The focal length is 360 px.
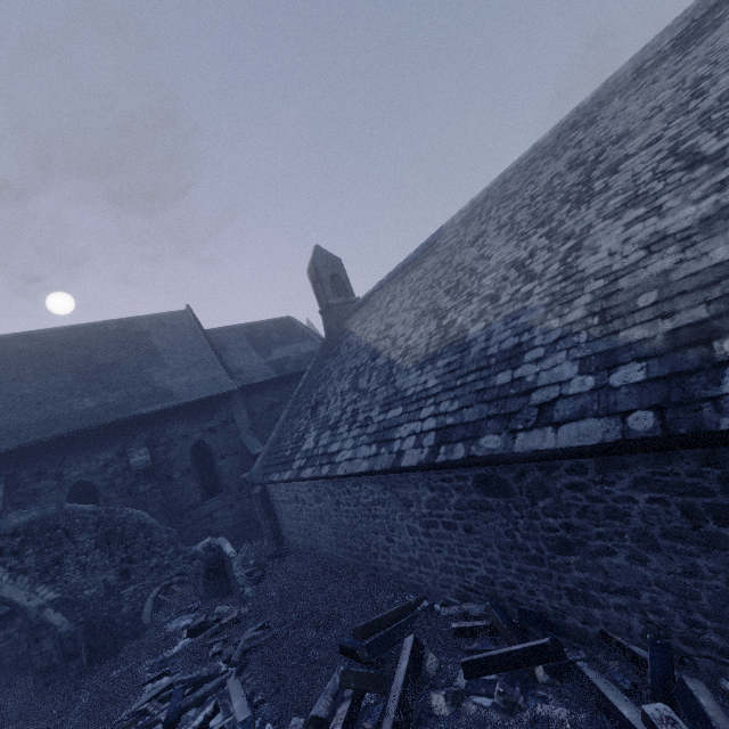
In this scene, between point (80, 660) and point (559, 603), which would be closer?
point (559, 603)

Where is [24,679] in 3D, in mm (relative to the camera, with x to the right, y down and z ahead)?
(-9335, 8647, 10008)

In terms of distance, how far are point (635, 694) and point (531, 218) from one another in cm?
767

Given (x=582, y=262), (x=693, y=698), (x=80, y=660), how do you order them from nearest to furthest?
(x=693, y=698), (x=582, y=262), (x=80, y=660)

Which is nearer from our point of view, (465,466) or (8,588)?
(465,466)

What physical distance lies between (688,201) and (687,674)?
527cm

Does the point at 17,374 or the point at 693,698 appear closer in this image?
the point at 693,698

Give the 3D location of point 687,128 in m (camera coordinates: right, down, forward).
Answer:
(4.73, -3.46, 5.34)

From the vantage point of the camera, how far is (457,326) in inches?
305

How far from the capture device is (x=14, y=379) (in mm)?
15375

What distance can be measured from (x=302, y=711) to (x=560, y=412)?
18.6 ft

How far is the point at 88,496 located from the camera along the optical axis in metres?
14.1

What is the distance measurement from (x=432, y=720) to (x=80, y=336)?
2122 cm

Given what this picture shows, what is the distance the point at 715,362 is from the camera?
3275mm

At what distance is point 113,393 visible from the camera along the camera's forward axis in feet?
52.0

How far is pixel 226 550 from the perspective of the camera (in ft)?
34.7

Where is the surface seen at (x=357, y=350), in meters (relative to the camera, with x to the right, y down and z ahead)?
(-0.27, -0.51, 13.10)

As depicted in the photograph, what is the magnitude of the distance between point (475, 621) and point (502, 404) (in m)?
3.39

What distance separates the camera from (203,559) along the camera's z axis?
1107cm

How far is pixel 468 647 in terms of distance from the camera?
5234mm

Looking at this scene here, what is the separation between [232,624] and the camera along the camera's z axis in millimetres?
8852

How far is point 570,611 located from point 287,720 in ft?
14.4

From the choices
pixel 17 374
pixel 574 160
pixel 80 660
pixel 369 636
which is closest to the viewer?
pixel 369 636
